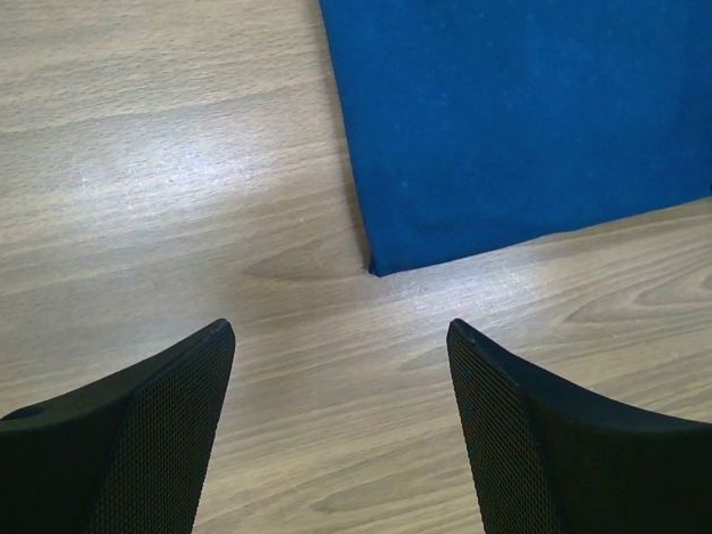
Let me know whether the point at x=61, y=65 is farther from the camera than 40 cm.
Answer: No.
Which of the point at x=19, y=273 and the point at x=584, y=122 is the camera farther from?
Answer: point at x=584, y=122
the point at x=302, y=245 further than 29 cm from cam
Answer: No.
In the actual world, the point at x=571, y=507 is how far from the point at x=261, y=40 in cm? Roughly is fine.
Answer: 21
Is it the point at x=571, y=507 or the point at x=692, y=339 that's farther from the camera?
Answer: point at x=692, y=339
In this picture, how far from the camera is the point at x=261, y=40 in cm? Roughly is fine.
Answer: 20
